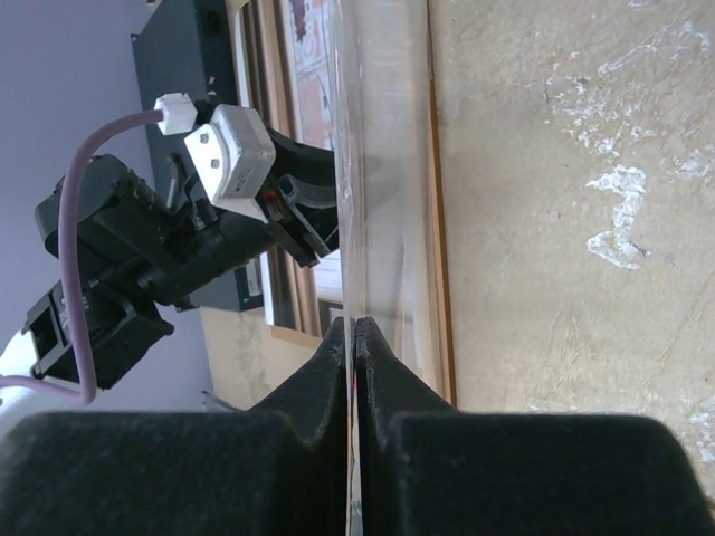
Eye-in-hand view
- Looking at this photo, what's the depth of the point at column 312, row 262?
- Somewhere near 0.390 metres.
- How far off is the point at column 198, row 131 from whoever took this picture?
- That's 0.282 metres.
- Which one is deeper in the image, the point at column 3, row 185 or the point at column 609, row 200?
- The point at column 3, row 185, it's more distant.
